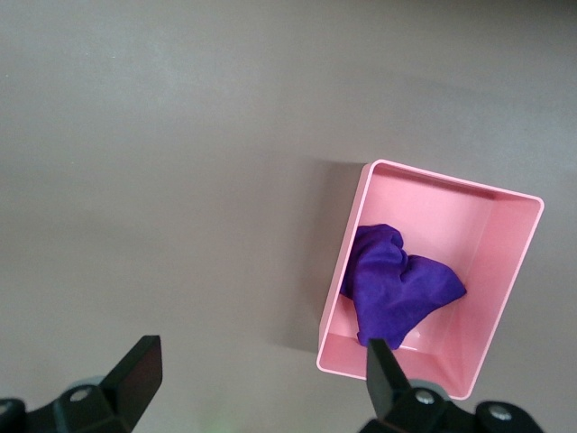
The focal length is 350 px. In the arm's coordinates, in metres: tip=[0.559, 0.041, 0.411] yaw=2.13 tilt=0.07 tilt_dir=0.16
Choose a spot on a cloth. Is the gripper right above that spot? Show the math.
Cloth: at (402, 284)
Where the gripper would land: (288, 208)
Error right in the picture ≈ 0.177 m
Error up in the picture ≈ -0.115 m
Picture right, in the arm's axes = (cos(yaw), sin(yaw)) = (cos(2.13), sin(2.13)) = (-0.531, 0.848)
Picture up, in the arm's axes = (-sin(yaw), cos(yaw)) = (-0.848, -0.531)
Move = error right × picture right + error up × picture up = 0.177 × (-0.531, 0.848) + (-0.115) × (-0.848, -0.531) = (0.004, 0.211) m
Target = tip + move = (0.559, 0.041) + (0.004, 0.211) = (0.563, 0.252) m
Length of the move = √(0.004² + 0.211²) = 0.211 m
Lined up (within 0.02 m)? 0.211 ≥ 0.02, so no
